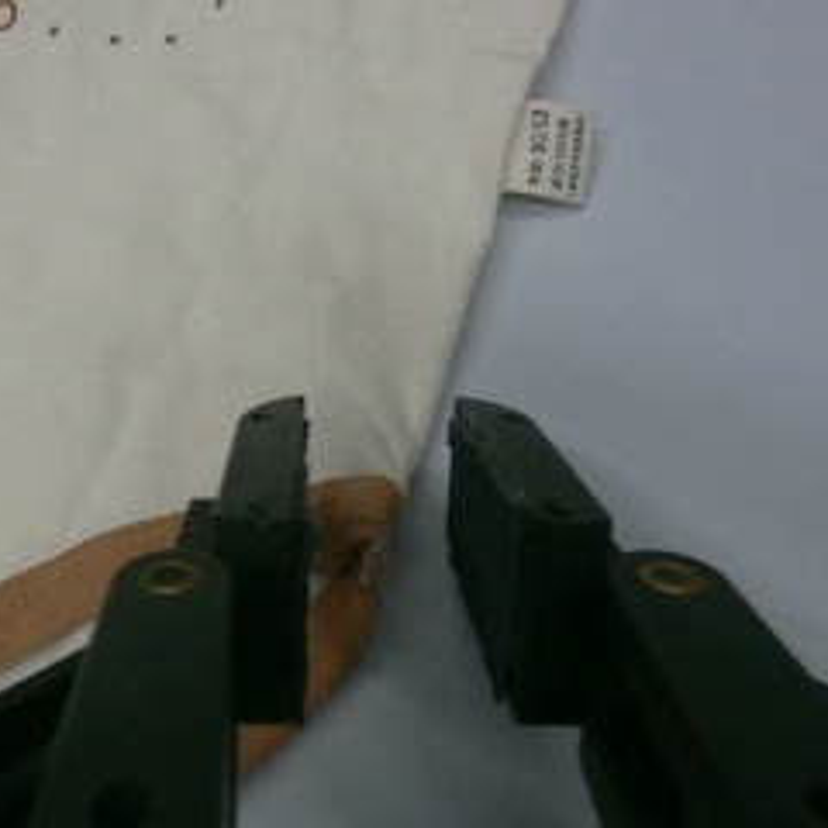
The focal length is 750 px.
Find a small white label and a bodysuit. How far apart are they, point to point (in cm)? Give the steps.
Small white label: pixel (546, 153), depth: about 13.9 cm
Bodysuit: pixel (15, 312), depth: about 14.3 cm
Difference in the image plane: about 10.4 cm
Depth difference = 14.3 - 13.9 = 0.4 cm
Total distance = sqrt(difference in the image plane^2 + depth difference^2) = sqrt(10.4^2 + 0.4^2) = 10.4 cm
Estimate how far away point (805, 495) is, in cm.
10.6
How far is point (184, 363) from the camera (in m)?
0.132
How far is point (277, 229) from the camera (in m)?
0.141
